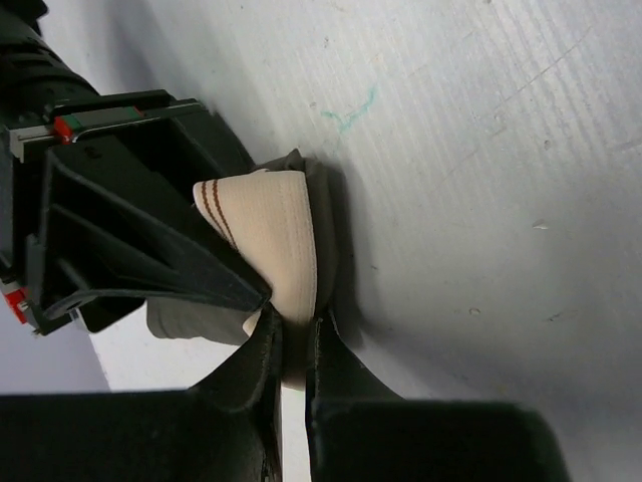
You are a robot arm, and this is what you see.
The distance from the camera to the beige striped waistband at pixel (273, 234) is 125 millimetres.
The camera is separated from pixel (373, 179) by 125 millimetres.
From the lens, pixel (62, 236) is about 144 millimetres away.
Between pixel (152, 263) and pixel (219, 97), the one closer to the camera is pixel (152, 263).
